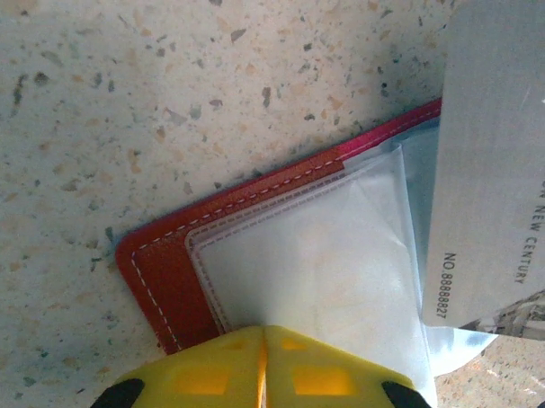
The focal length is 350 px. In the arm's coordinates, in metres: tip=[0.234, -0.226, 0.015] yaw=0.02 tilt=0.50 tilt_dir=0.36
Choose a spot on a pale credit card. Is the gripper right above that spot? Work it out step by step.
Pale credit card: at (486, 258)
Going straight down, the gripper lands at: (251, 330)
Error right in the image ≈ 0.052 m
Error up in the image ≈ 0.023 m
Image right, in the arm's axes = (cos(yaw), sin(yaw)) = (cos(0.02), sin(0.02)) = (1.000, 0.020)
Image up, in the arm's axes = (-sin(yaw), cos(yaw)) = (-0.020, 1.000)
Move = error right * image right + error up * image up = 0.052 * (1.000, 0.020) + 0.023 * (-0.020, 1.000) = (0.052, 0.024) m
Target = tip + move = (0.234, -0.226) + (0.052, 0.024) = (0.286, -0.202) m
Distance to move = sqrt(0.052^2 + 0.024^2) = 0.057 m
Lined up (within 0.02 m)? 0.057 >= 0.02, so no
